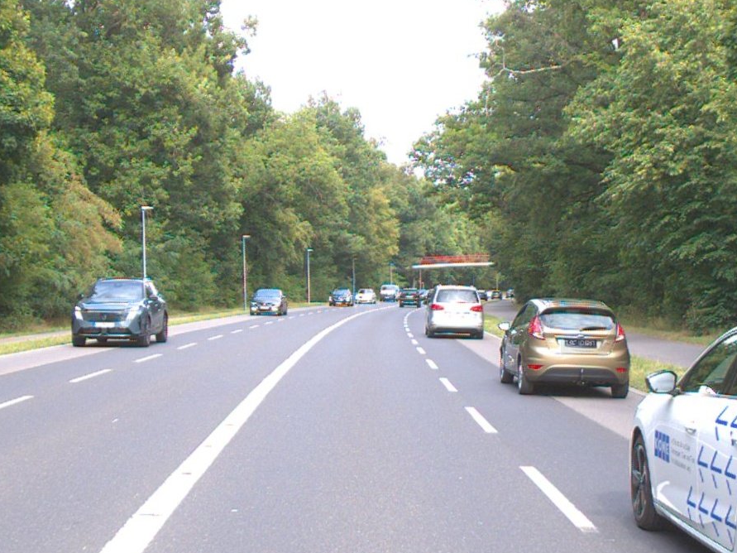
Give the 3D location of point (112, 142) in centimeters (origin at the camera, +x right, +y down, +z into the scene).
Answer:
(-1399, -695, 7268)

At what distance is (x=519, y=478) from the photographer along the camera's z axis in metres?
11.3

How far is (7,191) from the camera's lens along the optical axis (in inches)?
1869

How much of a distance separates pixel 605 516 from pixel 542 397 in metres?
10.6

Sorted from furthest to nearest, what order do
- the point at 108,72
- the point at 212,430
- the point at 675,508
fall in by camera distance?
the point at 108,72 > the point at 212,430 > the point at 675,508

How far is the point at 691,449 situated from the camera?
25.9ft

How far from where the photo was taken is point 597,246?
67.3m

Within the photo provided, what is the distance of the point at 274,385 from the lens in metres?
21.5

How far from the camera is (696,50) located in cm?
4313

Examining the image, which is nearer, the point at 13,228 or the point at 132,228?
the point at 13,228

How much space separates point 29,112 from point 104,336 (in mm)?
9250

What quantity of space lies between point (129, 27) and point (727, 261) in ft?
128

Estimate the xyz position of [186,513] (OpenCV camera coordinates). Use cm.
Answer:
(-126, 157, 924)

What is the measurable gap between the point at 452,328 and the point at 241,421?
27.8 m

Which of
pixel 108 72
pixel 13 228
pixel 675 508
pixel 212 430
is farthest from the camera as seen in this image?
pixel 108 72

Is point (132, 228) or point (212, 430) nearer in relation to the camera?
point (212, 430)

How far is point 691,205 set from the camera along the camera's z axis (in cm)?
4171

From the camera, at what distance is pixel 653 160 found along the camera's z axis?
137ft

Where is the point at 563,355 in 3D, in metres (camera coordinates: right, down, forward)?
(2.84, 1.10, 19.52)

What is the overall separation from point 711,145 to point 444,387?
69.5 ft

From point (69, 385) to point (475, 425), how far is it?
753 centimetres

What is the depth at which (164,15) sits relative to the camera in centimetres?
7308
